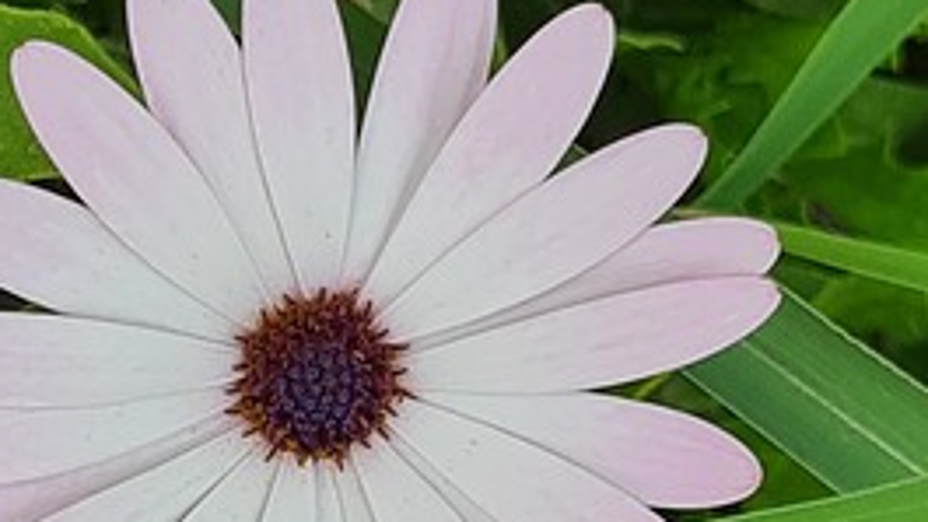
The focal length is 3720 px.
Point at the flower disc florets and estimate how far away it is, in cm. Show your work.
Position in the image: (316, 376)
Edges: (264, 446), (372, 306)
Size in the image = √((372 − 264)² + (446 − 306)²) = 177 px
Physical size ≈ 1.3 cm
Depth = focal length × physical size / size in the image = 3720 × 1.3 / 177 = 27.3 cm
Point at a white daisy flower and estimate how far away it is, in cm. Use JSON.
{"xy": [316, 366], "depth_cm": 26.3}
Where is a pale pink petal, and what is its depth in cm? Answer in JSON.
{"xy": [40, 359], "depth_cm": 25.4}
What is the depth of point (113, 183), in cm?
24.8
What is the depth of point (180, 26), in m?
0.247
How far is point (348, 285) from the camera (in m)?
0.261
